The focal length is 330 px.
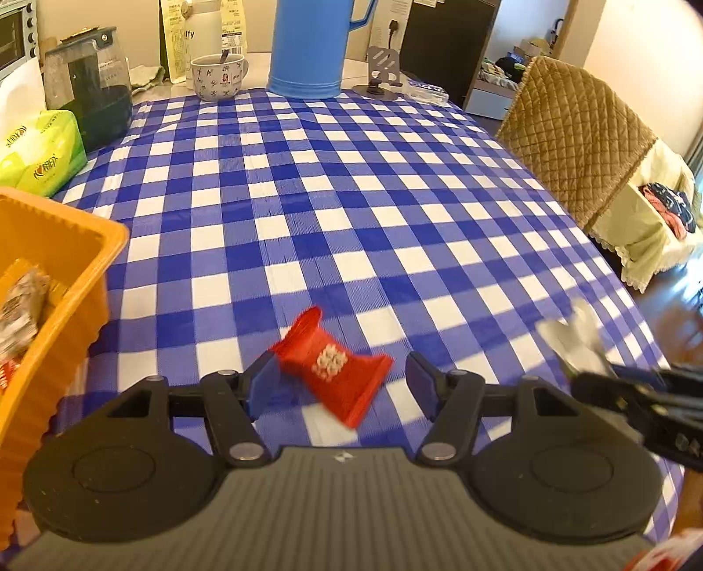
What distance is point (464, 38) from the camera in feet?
2.60

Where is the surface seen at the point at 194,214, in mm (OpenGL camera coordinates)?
(-131, 56, -265)

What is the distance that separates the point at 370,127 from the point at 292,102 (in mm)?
135

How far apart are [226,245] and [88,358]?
0.14 m

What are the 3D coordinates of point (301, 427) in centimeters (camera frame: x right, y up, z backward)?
(-2.4, -8.5, -17.1)

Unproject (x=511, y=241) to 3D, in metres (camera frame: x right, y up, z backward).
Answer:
(0.179, 0.039, -0.316)

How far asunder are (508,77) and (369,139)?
345.2 cm

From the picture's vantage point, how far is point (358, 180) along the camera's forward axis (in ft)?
1.09

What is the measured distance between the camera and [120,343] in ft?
0.59

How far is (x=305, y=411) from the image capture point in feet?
0.58

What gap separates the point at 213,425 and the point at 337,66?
1.819 ft

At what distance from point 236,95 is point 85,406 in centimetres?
48.7

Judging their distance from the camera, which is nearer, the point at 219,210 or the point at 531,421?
the point at 531,421

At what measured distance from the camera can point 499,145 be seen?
49.0 centimetres

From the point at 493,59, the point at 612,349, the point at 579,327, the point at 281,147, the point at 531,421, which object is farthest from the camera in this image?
the point at 493,59

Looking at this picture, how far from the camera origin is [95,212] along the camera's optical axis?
0.25 m

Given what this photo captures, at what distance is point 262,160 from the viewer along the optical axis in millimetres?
333

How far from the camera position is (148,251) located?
0.23 metres

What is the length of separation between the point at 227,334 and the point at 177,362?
0.04m

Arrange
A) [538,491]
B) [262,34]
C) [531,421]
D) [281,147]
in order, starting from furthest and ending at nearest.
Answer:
[262,34]
[281,147]
[531,421]
[538,491]

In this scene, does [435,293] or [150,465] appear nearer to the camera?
[150,465]

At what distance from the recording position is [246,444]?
0.200 feet

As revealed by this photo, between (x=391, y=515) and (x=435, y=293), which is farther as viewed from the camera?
(x=435, y=293)
